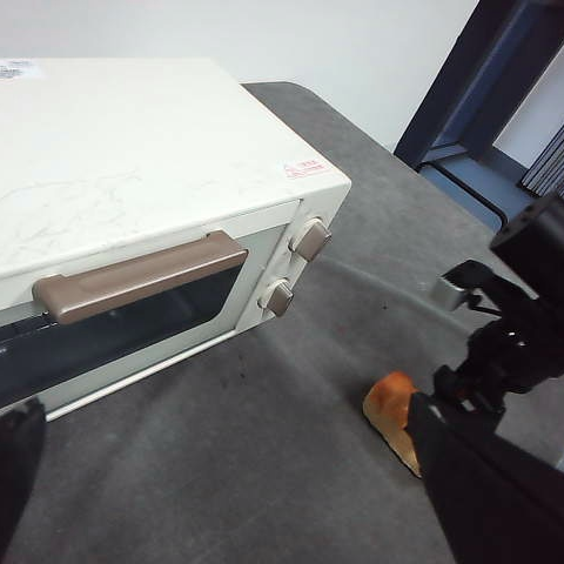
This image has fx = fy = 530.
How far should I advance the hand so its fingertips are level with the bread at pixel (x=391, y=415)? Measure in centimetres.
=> Roughly 33.3 centimetres ahead of the tips.
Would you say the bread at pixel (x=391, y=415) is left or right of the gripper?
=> Right, as far as I can tell.
